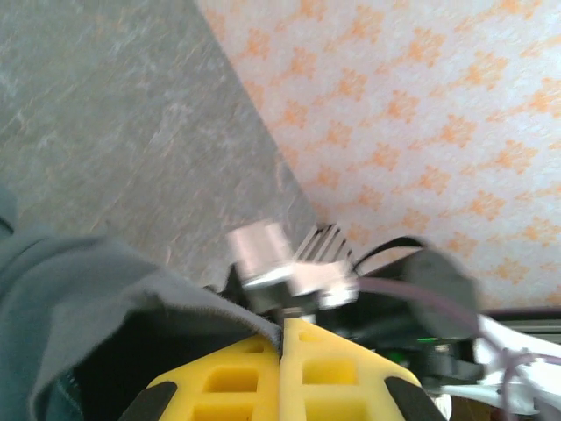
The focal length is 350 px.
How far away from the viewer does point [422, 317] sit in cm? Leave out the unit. 20.1
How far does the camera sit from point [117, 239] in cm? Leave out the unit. 38.3
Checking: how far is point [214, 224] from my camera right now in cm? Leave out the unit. 49.4
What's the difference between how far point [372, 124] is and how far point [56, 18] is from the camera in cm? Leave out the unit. 22.1
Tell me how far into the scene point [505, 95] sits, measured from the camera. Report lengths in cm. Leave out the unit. 49.7
